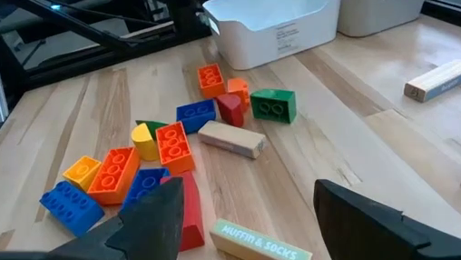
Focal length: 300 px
Query: For someone standing across from the camera and looking straight back at it, is the blue brick at (71, 205) to the right or left of the red block at (192, 233)?
1) left
2) right
Result: 2
Query: Which gripper side, right or left, should face away from the blue brick at (71, 205) for a sideways push, as the camera sees it?
1) right
2) left
Result: 1
